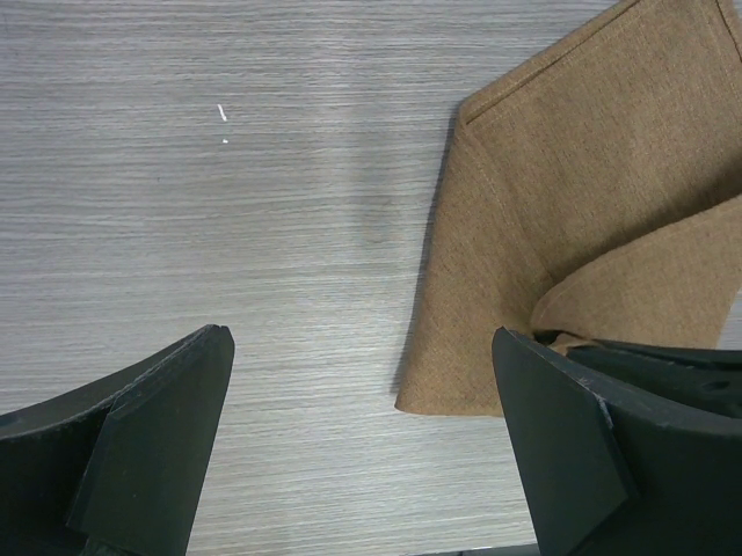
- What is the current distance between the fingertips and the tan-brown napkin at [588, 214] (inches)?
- 10 inches
